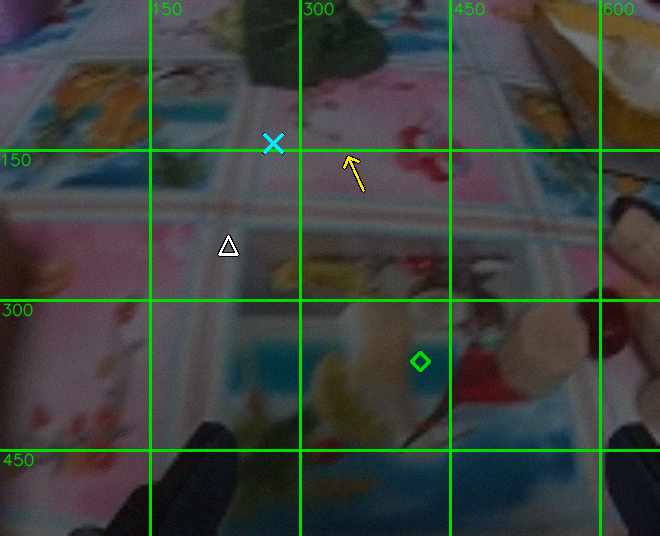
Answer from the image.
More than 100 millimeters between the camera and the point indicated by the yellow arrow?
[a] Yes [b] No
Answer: a
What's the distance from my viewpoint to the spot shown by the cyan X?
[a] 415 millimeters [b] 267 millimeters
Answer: b
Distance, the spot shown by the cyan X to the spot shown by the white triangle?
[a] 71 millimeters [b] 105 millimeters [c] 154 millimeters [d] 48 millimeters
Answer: a
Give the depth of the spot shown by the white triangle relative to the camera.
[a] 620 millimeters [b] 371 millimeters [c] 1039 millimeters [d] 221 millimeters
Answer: d
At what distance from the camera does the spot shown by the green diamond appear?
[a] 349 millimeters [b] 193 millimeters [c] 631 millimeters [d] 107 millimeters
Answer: b
